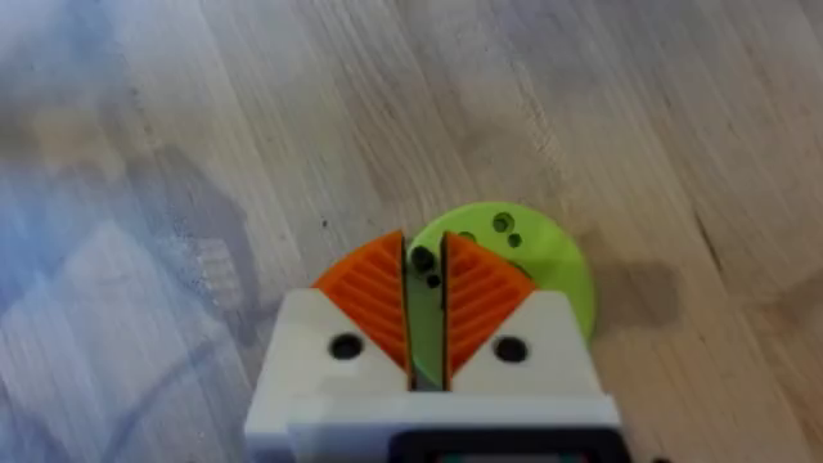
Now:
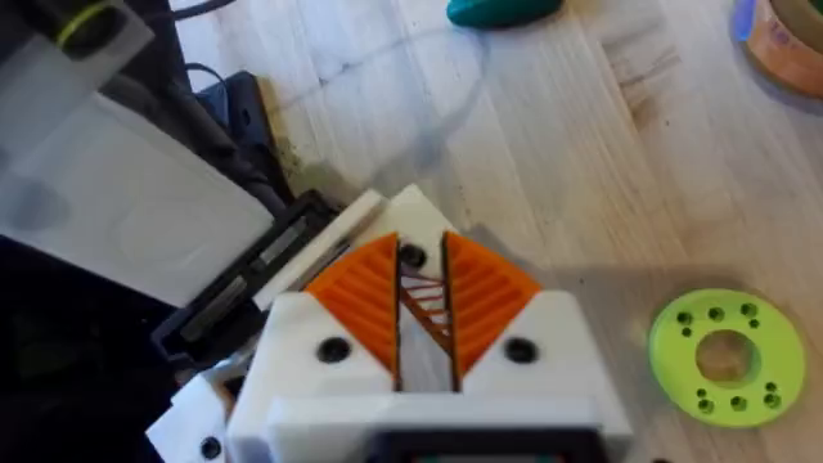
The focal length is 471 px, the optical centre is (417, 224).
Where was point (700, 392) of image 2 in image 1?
hidden
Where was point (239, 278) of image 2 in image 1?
out of view
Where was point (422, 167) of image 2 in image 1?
[72, 58]
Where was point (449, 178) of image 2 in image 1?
[117, 73]
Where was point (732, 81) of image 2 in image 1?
out of view
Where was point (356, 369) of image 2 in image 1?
on the gripper
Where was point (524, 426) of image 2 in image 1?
on the gripper
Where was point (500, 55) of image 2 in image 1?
out of view
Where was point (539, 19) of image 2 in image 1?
out of view
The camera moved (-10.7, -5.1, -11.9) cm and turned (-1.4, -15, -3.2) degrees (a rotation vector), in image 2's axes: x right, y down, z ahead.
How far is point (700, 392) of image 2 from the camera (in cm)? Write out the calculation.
Same point in image 1: hidden, so can't triangulate
Depth by eye ≈ 31.6 cm
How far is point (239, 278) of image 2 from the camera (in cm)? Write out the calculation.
Same point in image 1: out of view, so can't triangulate
Depth by eye ≈ 20.4 cm
